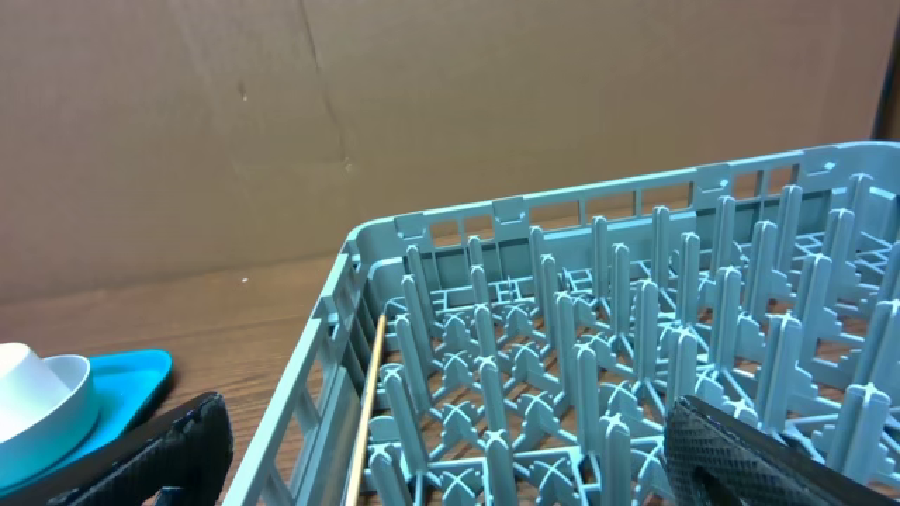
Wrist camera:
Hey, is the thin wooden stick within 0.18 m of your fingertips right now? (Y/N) N
